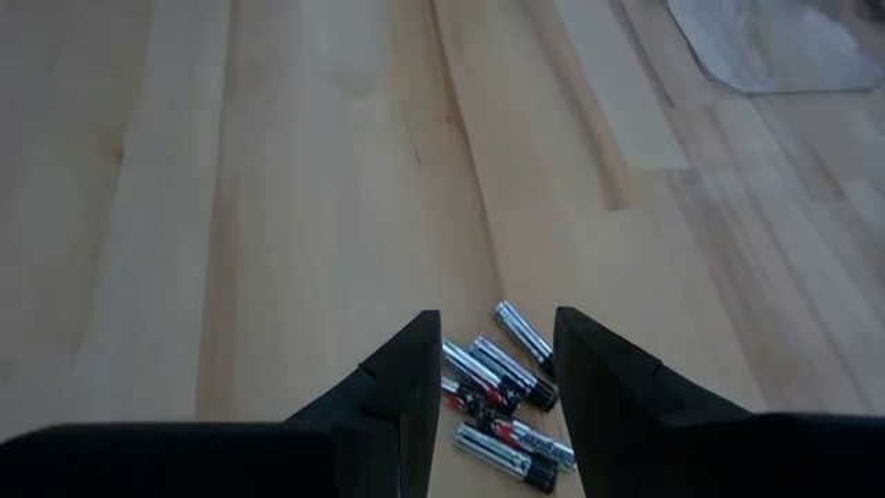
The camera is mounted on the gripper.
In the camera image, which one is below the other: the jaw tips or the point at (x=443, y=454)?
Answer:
The point at (x=443, y=454)
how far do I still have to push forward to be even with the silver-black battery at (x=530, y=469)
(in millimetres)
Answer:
39 mm
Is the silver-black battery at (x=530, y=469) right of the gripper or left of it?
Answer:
Right
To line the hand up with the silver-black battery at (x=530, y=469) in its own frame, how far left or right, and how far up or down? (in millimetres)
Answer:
Right: 22 mm, then down: 87 mm
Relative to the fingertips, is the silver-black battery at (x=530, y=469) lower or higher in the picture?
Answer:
Lower
